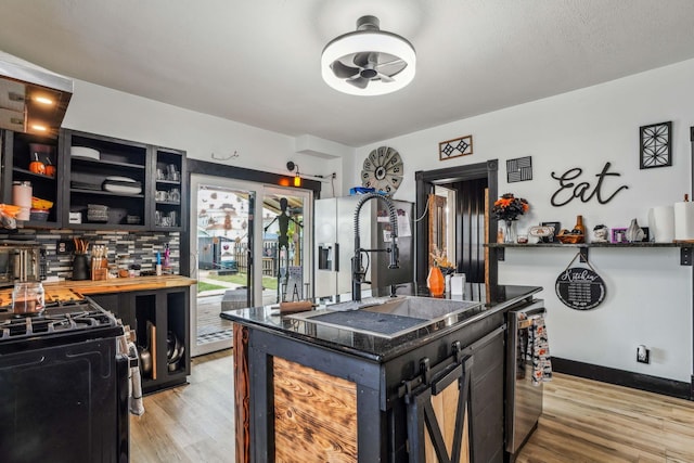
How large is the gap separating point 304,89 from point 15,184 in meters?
2.31

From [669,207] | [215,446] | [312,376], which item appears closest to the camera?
[312,376]

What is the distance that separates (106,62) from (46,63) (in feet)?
1.59

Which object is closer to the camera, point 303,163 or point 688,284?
point 688,284

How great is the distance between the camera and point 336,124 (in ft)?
14.0

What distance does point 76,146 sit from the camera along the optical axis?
2953 mm

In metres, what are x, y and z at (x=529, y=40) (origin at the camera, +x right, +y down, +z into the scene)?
(1.28, -1.34, 2.51)

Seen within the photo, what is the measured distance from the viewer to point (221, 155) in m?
4.07

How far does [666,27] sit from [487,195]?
1.94 m

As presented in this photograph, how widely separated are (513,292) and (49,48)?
3660 millimetres

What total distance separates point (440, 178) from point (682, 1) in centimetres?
253

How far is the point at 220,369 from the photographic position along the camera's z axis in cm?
346

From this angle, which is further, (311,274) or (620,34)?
(311,274)

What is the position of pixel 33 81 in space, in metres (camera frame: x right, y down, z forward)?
(-1.29, -0.62, 1.47)

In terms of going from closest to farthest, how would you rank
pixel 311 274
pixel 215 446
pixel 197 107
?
pixel 215 446 < pixel 197 107 < pixel 311 274

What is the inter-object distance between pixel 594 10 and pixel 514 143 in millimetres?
1678

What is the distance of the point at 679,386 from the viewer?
282 centimetres

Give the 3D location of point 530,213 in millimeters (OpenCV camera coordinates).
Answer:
(1866, -187, 3631)

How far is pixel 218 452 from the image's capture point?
2105 mm

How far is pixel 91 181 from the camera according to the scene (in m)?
3.21

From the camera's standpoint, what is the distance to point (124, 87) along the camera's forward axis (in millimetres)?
3252

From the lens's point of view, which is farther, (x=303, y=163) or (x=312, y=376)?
(x=303, y=163)

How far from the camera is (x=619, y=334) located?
3107 millimetres
